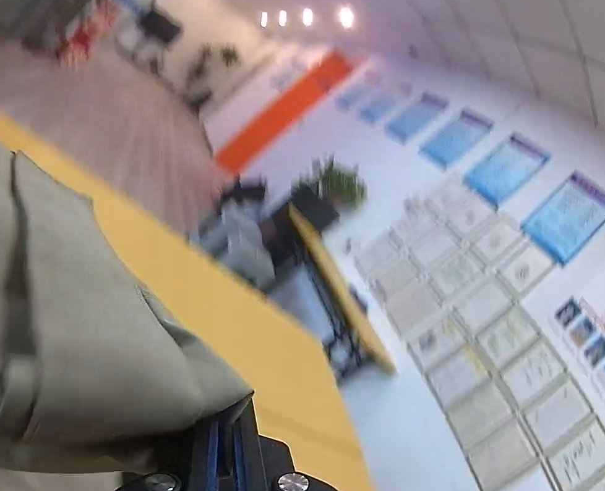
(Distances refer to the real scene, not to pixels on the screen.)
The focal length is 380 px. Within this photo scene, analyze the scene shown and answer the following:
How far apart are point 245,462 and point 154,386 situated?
2.8 cm

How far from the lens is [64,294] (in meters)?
0.07

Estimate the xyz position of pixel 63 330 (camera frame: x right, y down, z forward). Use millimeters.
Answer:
(-50, 17, 67)

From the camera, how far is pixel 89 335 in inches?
2.81

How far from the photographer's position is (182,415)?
3.22 inches

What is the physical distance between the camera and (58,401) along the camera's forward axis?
2.41 inches

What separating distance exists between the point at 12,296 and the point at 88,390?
29 millimetres

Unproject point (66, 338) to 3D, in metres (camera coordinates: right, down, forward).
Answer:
(-0.049, 0.018, 0.067)

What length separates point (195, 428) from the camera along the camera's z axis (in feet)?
0.28

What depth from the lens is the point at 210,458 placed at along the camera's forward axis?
75mm

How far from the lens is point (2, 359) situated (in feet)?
0.21

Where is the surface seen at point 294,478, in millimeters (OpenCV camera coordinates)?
(0, 48, 69)

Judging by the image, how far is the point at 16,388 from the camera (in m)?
0.06

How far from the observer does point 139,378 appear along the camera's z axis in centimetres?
7.6

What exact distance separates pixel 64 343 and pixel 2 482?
0.841 ft

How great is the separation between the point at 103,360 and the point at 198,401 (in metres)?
0.03

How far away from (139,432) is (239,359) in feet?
2.08
